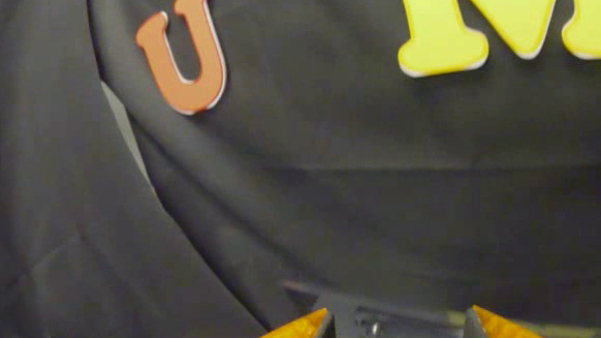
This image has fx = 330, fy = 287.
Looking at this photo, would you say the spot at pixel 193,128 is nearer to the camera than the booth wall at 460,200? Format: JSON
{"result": false}
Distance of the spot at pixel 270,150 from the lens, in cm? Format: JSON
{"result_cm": 67.3}
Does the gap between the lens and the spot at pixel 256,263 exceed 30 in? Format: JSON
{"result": true}
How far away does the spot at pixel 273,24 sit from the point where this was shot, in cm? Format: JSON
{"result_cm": 51.5}
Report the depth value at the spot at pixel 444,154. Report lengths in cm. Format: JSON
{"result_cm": 45.6}
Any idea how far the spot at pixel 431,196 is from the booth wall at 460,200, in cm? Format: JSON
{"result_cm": 5.0}
